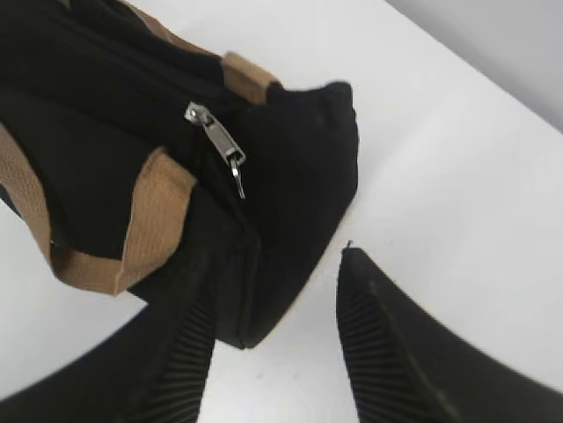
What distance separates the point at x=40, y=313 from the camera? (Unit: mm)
roughly 339mm
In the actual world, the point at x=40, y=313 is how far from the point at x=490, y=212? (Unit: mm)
roughly 365mm
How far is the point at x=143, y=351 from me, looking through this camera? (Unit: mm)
roughly 73mm
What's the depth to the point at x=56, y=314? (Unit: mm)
roughly 338mm
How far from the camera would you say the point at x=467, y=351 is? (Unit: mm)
roughly 73mm
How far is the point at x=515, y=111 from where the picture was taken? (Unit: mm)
roughly 383mm
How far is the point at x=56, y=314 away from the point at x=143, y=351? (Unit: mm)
roughly 313mm
